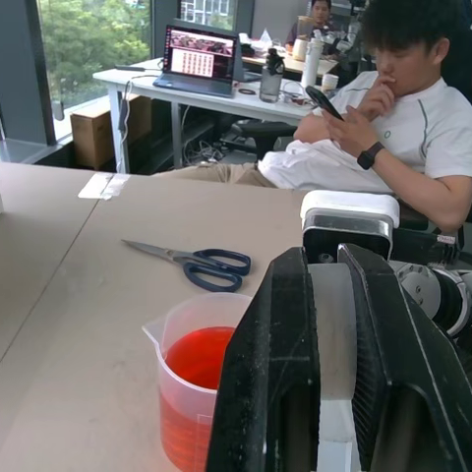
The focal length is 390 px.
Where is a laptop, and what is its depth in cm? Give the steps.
Location: (200, 56)
Opposite edges: (164, 55), (233, 66)
Span in the image = √((233 - 164)² + (66 - 55)²) = 70 px
True span ≈ 28.8 cm
Distance from the camera = focal length · true span / span in the image = 390 · 28.8 / 70 = 160.5 cm
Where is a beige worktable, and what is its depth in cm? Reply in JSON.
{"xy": [68, 400], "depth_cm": 31.2}
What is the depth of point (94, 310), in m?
0.398
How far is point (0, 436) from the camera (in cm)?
28.0
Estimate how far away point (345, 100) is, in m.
1.137
